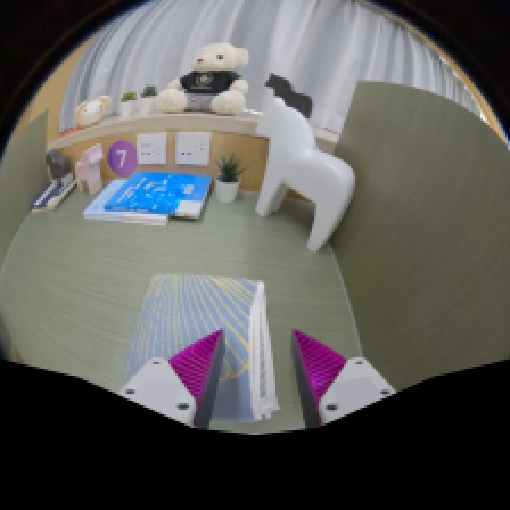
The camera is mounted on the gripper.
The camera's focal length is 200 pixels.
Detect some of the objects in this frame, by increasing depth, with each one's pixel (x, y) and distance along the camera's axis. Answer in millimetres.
1. white horse figurine: [297, 165], 336 mm
2. dark grey figurine: [278, 85], 373 mm
3. blue book: [174, 194], 413 mm
4. white wall socket: [151, 149], 415 mm
5. purple round sign: [121, 158], 422 mm
6. white wall socket: [192, 149], 429 mm
7. small potted plant: [228, 183], 455 mm

